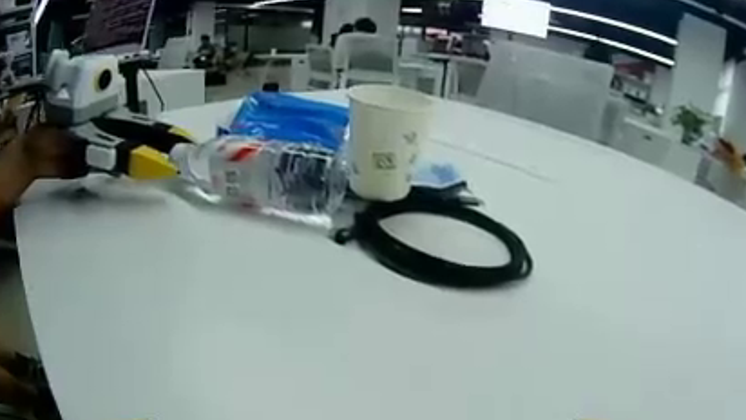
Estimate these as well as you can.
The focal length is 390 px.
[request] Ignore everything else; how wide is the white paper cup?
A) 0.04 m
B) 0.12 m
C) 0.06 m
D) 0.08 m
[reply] C
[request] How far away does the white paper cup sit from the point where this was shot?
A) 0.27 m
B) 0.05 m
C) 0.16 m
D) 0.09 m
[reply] A
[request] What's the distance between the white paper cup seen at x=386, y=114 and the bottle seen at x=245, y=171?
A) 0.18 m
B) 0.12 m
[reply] B
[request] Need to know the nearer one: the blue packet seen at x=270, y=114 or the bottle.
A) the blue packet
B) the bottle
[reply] B
